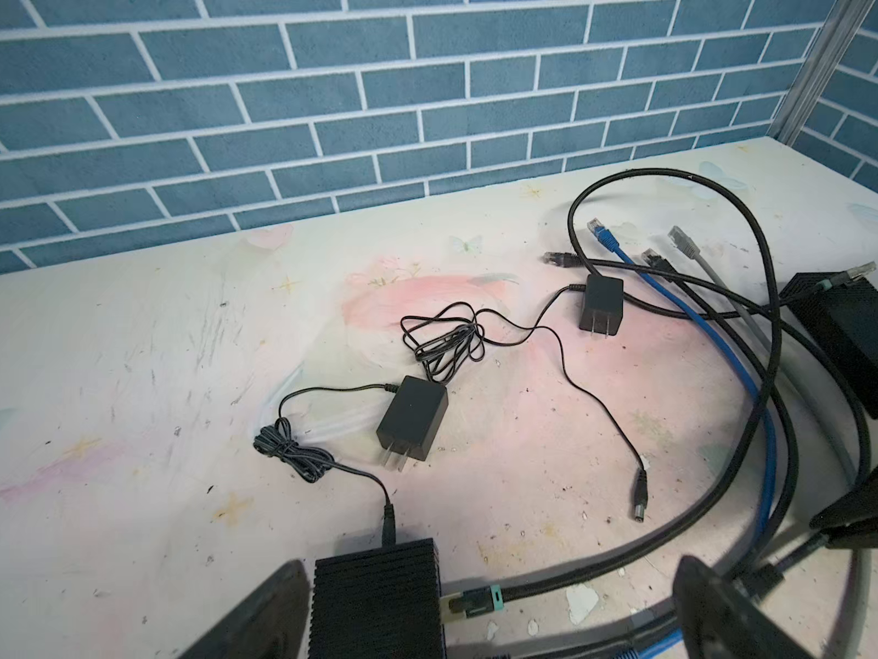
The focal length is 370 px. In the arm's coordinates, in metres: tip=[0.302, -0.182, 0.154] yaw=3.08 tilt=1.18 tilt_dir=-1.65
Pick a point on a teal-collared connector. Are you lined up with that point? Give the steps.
Teal-collared connector: at (476, 599)
Where the gripper would land, going straight down: (474, 643)
Offset right in the image ≈ 0.000 m
Offset up in the image ≈ 0.017 m
Image right, in the arm's axes = (cos(yaw), sin(yaw)) = (cos(3.08), sin(3.08)) = (-0.998, 0.062)
Image up, in the arm's axes = (-sin(yaw), cos(yaw)) = (-0.062, -0.998)
Move = offset right × image right + offset up × image up = 0.000 × (-0.998, 0.062) + 0.017 × (-0.062, -0.998) = (-0.001, -0.017) m
Target = tip + move = (0.302, -0.182) + (-0.001, -0.017) = (0.301, -0.199) m
Length of the move = √((-0.001)² + (-0.017)²) = 0.017 m
Lined up (within 0.02 m)? 0.017 < 0.02, so yes
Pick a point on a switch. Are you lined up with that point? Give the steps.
Switch: at (374, 599)
Where the gripper would land, going straight down: (474, 643)
Offset right in the image ≈ -0.054 m
Offset up in the image ≈ 0.017 m
Image right, in the arm's axes = (cos(yaw), sin(yaw)) = (cos(3.08), sin(3.08)) = (-0.998, 0.062)
Image up, in the arm's axes = (-sin(yaw), cos(yaw)) = (-0.062, -0.998)
Move = offset right × image right + offset up × image up = -0.054 × (-0.998, 0.062) + 0.017 × (-0.062, -0.998) = (0.053, -0.020) m
Target = tip + move = (0.302, -0.182) + (0.053, -0.020) = (0.355, -0.202) m
Length of the move = √(0.053² + (-0.020)²) = 0.057 m
Lined up (within 0.02 m)? 0.057 ≥ 0.02, so no
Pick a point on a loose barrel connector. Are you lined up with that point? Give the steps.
Loose barrel connector: at (639, 496)
Where the gripper would land, going straight down: (474, 643)
Offset right in the image ≈ 0.112 m
Offset up in the image ≈ 0.075 m
Image right, in the arm's axes = (cos(yaw), sin(yaw)) = (cos(3.08), sin(3.08)) = (-0.998, 0.062)
Image up, in the arm's axes = (-sin(yaw), cos(yaw)) = (-0.062, -0.998)
Move = offset right × image right + offset up × image up = 0.112 × (-0.998, 0.062) + 0.075 × (-0.062, -0.998) = (-0.116, -0.068) m
Target = tip + move = (0.302, -0.182) + (-0.116, -0.068) = (0.186, -0.250) m
Length of the move = √((-0.116)² + (-0.068)²) = 0.134 m
Lined up (within 0.02 m)? 0.134 ≥ 0.02, so no
